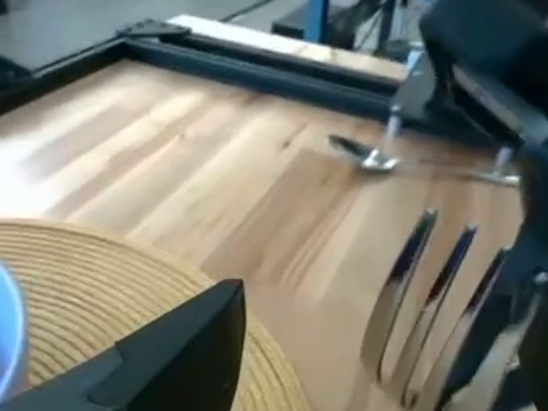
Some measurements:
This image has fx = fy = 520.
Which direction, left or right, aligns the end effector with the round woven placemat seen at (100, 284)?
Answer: left
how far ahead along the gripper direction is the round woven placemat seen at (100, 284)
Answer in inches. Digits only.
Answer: 6.8
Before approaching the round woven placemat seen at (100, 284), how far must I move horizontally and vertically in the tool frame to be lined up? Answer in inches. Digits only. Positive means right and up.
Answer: [-5.9, -3.3]
